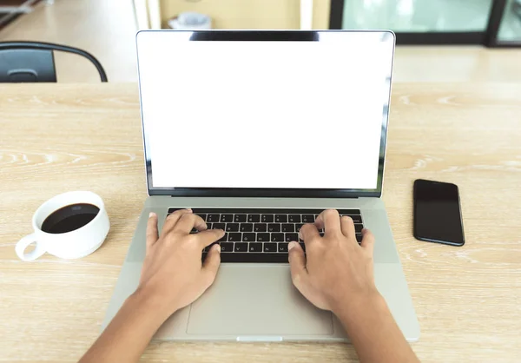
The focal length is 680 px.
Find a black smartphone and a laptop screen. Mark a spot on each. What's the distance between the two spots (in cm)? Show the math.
Black smartphone: pixel (438, 213), depth ≈ 96.5 cm
Laptop screen: pixel (264, 111), depth ≈ 95.7 cm
Difference in the image plane ≈ 28.4 cm
Depth difference = 96.5 - 95.7 = 0.8 cm
Total distance = sqrt(difference in the image plane^2 + depth difference^2) = sqrt(28.4^2 + 0.8^2) = 28.4 cm
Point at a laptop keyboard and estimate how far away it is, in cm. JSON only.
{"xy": [262, 232], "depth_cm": 92.0}
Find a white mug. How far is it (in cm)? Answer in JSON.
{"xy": [67, 239], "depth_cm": 87.0}
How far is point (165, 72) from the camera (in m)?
0.938
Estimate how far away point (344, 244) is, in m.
0.861
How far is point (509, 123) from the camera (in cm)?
116.0
